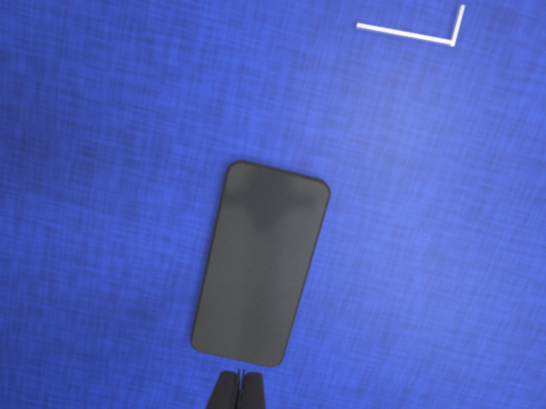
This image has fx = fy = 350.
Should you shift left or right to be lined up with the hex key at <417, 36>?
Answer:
right
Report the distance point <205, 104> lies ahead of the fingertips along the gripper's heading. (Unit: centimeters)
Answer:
~11.6 cm
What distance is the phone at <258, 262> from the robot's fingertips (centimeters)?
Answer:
~11.0 cm
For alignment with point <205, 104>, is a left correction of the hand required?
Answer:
yes
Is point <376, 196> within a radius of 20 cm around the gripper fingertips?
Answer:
yes
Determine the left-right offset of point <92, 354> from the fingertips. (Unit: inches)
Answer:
left: 4.9 in
